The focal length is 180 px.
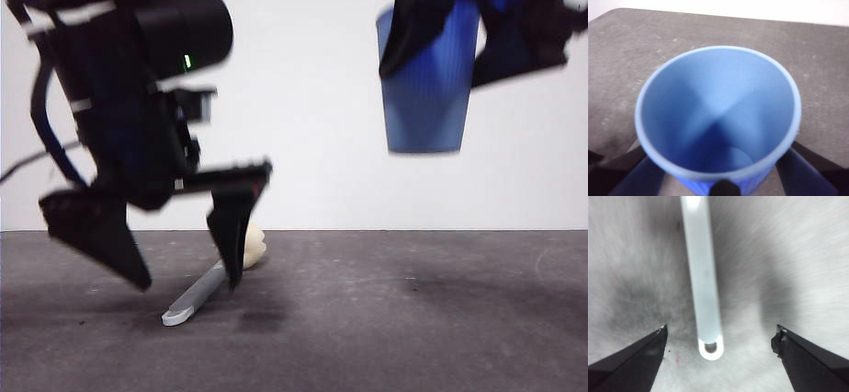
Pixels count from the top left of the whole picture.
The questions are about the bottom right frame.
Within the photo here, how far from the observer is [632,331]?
148 millimetres

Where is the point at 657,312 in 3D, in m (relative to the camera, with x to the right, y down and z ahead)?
(-0.052, 0.015, 0.151)

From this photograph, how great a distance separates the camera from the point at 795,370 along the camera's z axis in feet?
0.347

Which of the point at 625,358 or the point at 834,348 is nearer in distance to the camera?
the point at 625,358

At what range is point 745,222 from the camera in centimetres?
16.4

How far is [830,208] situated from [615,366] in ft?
0.681

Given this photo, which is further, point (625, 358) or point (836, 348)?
point (836, 348)

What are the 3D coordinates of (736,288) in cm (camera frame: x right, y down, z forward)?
(1.3, -0.5, 15.9)

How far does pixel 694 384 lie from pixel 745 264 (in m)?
0.109

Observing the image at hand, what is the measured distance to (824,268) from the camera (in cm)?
17.0

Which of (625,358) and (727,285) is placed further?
(727,285)

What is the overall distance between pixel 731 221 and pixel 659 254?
68 millimetres

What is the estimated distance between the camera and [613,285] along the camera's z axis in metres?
0.149

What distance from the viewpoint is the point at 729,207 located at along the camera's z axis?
0.534 ft

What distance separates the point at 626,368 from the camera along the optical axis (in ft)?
0.278

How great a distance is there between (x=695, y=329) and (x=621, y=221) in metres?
0.107

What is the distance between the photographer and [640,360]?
0.096 m

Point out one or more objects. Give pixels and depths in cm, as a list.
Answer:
- handle (702, 277): 15.6 cm
